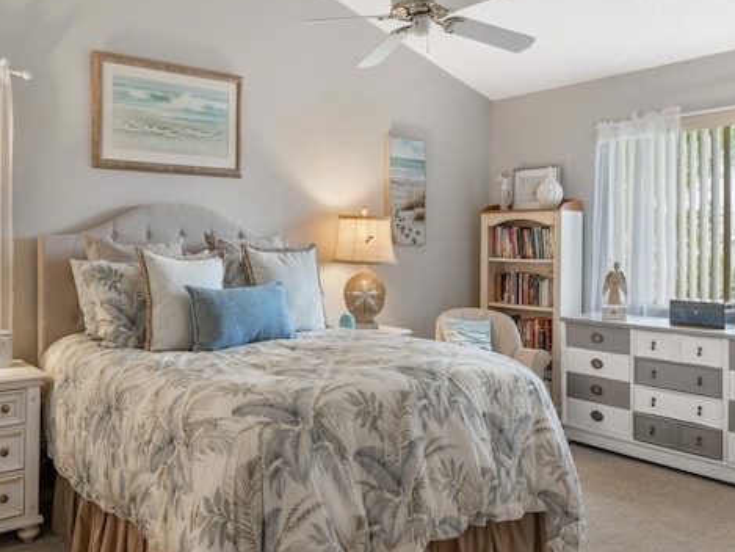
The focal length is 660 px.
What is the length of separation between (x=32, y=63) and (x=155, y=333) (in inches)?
62.7

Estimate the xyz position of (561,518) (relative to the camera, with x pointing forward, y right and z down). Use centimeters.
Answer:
(254, 72, 90)

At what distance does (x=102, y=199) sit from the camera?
11.4ft

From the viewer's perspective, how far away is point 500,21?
415 centimetres

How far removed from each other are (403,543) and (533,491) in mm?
689

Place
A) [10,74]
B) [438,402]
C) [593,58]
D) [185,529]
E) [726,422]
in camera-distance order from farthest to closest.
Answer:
1. [593,58]
2. [726,422]
3. [10,74]
4. [438,402]
5. [185,529]

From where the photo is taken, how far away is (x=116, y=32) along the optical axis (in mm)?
3481

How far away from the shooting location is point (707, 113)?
13.9ft

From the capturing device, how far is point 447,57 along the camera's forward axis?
16.0ft

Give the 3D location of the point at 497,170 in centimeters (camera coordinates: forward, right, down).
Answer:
(546, 106, -87)

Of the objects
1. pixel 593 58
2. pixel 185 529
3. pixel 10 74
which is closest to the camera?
pixel 185 529

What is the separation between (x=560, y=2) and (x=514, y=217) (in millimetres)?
1571

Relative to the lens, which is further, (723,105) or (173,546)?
(723,105)

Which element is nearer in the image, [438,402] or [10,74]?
[438,402]

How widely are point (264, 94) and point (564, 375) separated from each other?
107 inches

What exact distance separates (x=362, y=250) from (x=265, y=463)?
8.63 ft

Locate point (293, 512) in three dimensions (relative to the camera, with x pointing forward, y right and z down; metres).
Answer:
(1.77, -0.20, 0.63)

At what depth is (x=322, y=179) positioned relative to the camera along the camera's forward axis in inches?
174

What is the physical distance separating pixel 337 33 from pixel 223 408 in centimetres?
329

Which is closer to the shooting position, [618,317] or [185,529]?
[185,529]

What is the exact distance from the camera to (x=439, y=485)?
2.19 metres

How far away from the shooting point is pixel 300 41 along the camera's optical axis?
168 inches

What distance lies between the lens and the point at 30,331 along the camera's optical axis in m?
3.24
